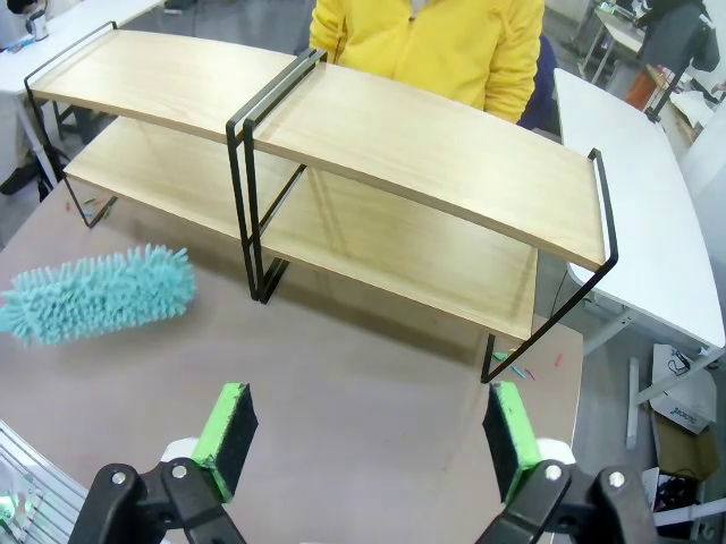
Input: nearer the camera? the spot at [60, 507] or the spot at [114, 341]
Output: spot at [60, 507]
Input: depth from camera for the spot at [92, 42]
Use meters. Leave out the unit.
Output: 0.494
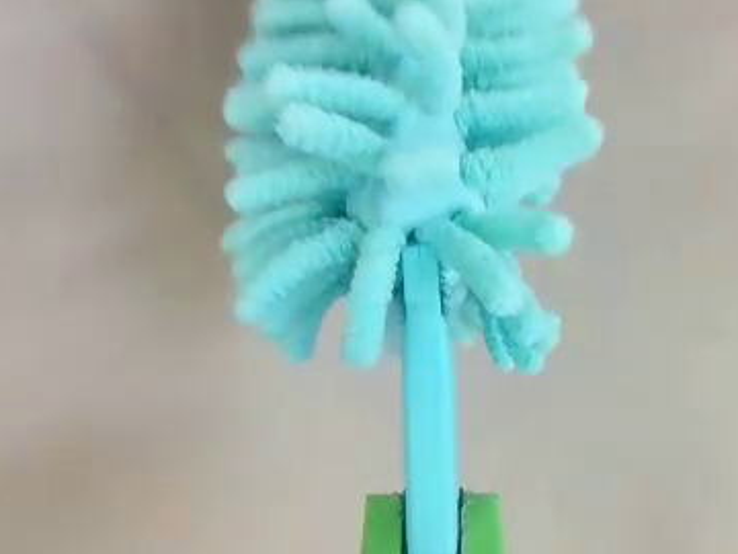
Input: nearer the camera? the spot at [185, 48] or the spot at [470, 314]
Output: spot at [470, 314]
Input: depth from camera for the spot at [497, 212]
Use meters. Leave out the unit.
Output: 0.134
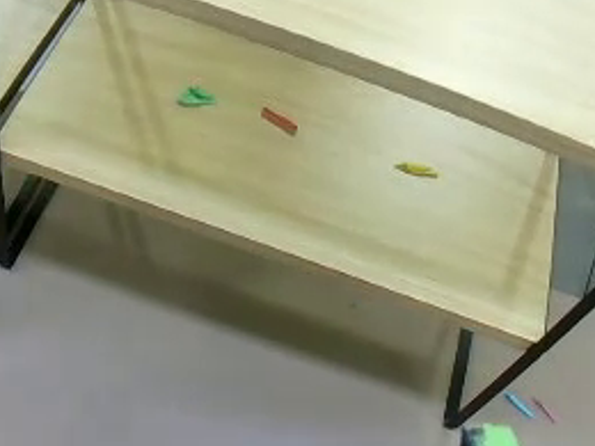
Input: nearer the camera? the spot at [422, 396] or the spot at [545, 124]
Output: spot at [545, 124]
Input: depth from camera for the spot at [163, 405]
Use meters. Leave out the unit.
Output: 0.621
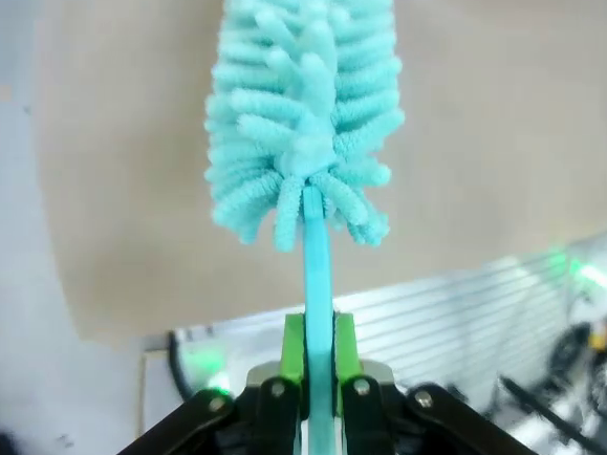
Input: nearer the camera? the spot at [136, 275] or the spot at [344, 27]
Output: spot at [344, 27]
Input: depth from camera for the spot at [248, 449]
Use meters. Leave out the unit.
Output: 0.079
